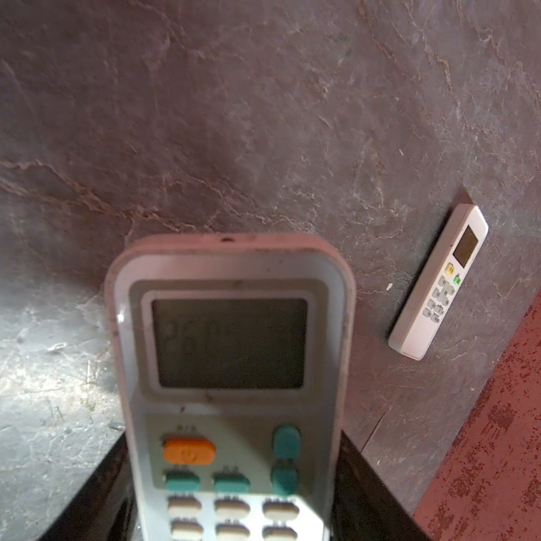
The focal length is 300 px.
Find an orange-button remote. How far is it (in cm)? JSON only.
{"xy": [191, 451], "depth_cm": 7.3}
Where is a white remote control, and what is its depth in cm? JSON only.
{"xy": [461, 239], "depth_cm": 25.6}
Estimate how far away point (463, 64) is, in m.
0.21
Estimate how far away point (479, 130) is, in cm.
24.7
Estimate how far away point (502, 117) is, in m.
0.26
